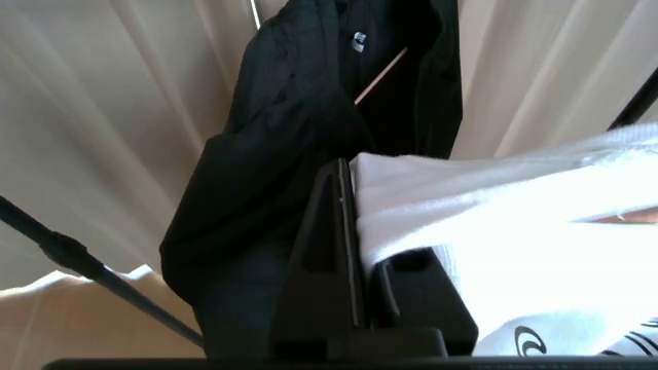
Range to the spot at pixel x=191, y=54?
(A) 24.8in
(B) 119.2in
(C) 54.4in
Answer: (A)
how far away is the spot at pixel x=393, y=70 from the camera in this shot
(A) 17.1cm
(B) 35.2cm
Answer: (B)
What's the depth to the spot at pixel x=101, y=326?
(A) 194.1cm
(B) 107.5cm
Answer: (B)
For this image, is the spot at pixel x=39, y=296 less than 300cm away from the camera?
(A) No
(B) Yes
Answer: (B)
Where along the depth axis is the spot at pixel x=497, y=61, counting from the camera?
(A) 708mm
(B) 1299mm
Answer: (A)
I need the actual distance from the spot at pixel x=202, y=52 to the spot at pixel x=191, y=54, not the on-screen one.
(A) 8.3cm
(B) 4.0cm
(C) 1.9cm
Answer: (C)
